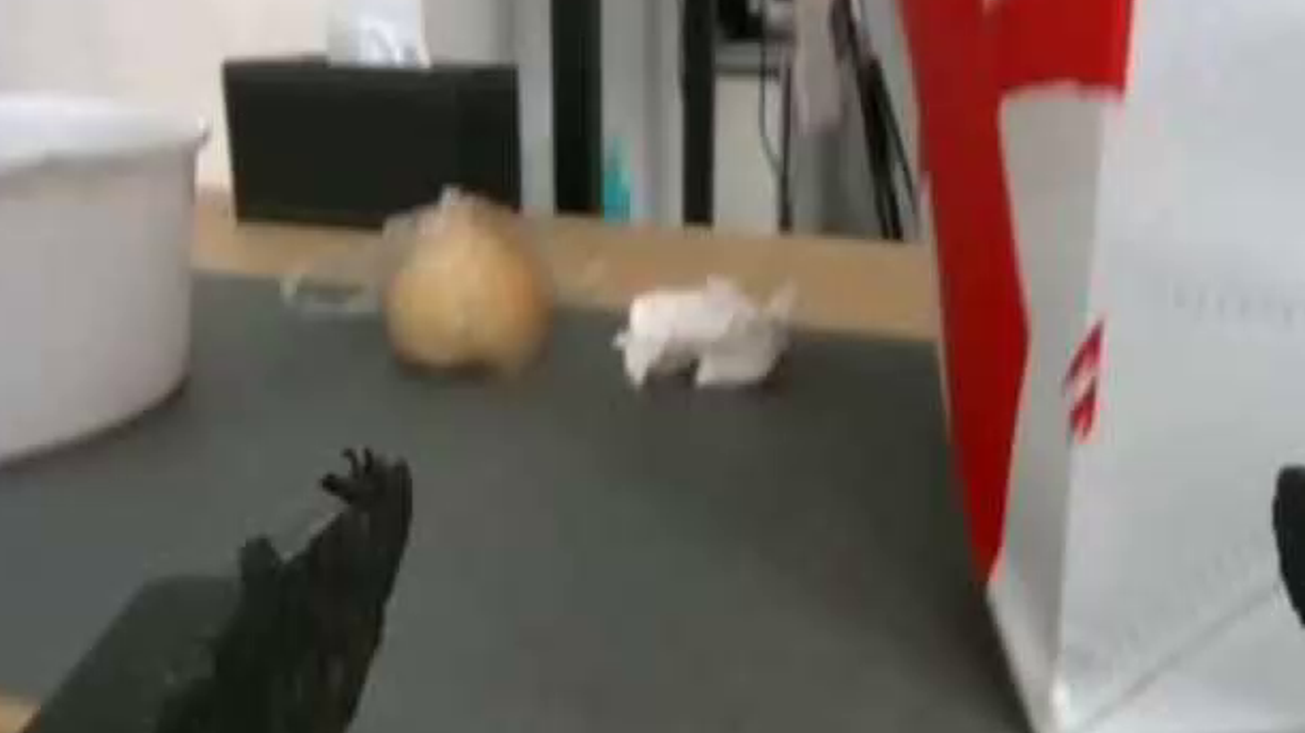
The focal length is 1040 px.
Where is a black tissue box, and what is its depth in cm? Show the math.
Location: (370, 137)
Edges: (229, 143), (517, 143)
Apparent size = 517 − 229 = 288 px
Actual size ≈ 22.8 cm
Distance = focal length × actual size ÷ apparent size = 1040 × 22.8 ÷ 288 = 82.3 cm
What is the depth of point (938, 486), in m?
0.459
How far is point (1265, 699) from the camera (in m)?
0.286
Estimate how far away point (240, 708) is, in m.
0.089
